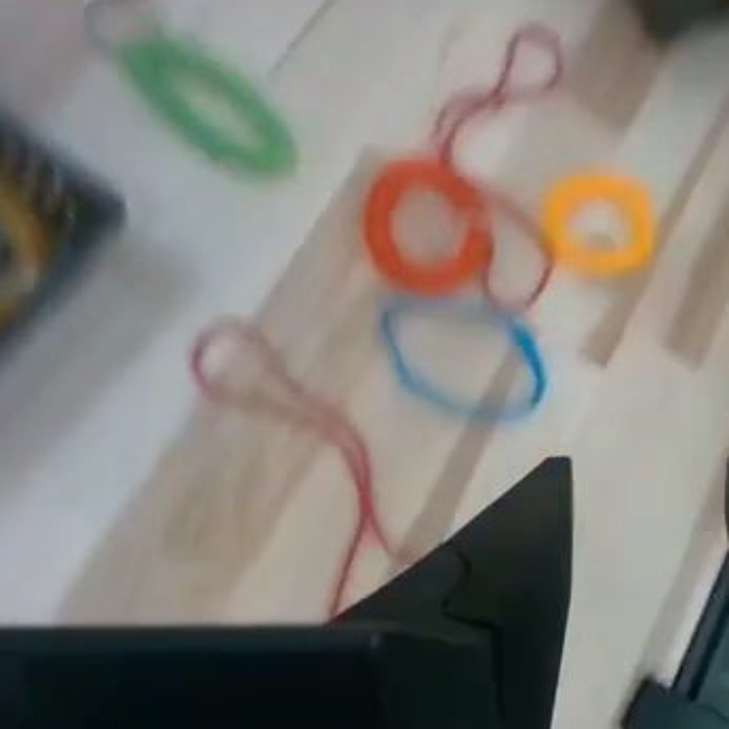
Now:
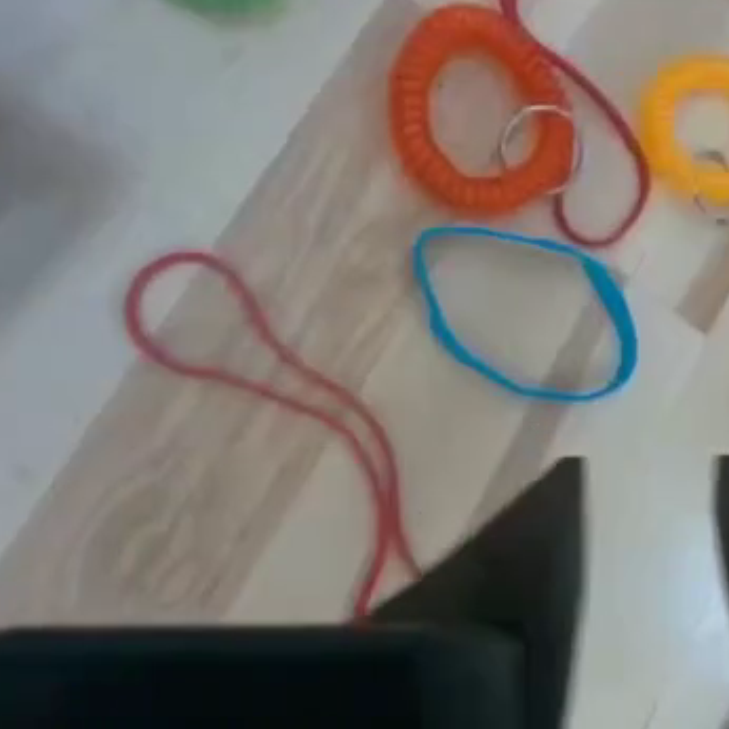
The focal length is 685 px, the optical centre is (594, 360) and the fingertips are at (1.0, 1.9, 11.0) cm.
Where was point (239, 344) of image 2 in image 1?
[265, 384]
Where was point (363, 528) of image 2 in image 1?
[347, 512]
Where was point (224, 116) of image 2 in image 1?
[257, 239]
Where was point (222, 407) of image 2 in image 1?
[254, 427]
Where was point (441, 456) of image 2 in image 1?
[403, 458]
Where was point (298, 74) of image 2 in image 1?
[303, 209]
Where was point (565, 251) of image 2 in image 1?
[492, 314]
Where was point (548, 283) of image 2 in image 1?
[480, 336]
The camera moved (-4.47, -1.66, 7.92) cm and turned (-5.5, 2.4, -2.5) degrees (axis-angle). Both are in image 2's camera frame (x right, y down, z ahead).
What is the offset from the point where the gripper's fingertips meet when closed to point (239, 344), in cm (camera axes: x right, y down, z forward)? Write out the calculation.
In image 1: (265, 384)
Lens distortion: small
With the camera's turn undone = (265, 384) rotated by (5.5, -2.4, 2.5) degrees = (229, 303)
Disparity in y = 303 - 344 = -41 px
Pixels from centre = 303 - 360 = -57 px
Depth = (focal length * move down - pixels from centre * move ahead) / disparity = (685 * (-1.66) - (-57) * 7.92) / (-41) = (-1137.1 - (-451.44)) / (-41) = -685.66 / (-41) = 16.7 cm
Right of the camera = (x - centre x) * depth / focal length = (239 - 594) * 16.7 / 685 = -8.7 cm
Down from the camera = (y - centre y) * depth / focal length = (344 - 360) * 16.7 / 685 = -0.4 cm
Offset = (right, down, depth) - fingertips = (-8.7, -0.4, 16.7) - (1.0, 1.9, 11.0) = (-9.7, -2.3, 5.7) cm
Is that point where the fingertips would close? no
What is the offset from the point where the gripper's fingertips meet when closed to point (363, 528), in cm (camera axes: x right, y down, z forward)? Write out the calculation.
In image 1: (347, 512)
Lens distortion: small
With the camera's turn undone = (347, 512) rotated by (5.5, -2.4, 2.5) degrees = (313, 435)
Disparity in y = 435 - 528 = -93 px
Pixels from centre = 435 - 360 = 75 px
Depth = (focal length * move down - pixels from centre * move ahead) / disparity = (685 * (-1.66) - 75 * 7.92) / (-93) = (-1137.1 - 594) / (-93) = -1731.1 / (-93) = 18.6 cm
Right of the camera = (x - centre x) * depth / focal length = (363 - 594) * 18.6 / 685 = -6.3 cm
Down from the camera = (y - centre y) * depth / focal length = (528 - 360) * 18.6 / 685 = 4.6 cm
Offset = (right, down, depth) - fingertips = (-6.3, 4.6, 18.6) - (1.0, 1.9, 11.0) = (-7.3, 2.7, 7.6) cm
Is that point where the fingertips would close? no
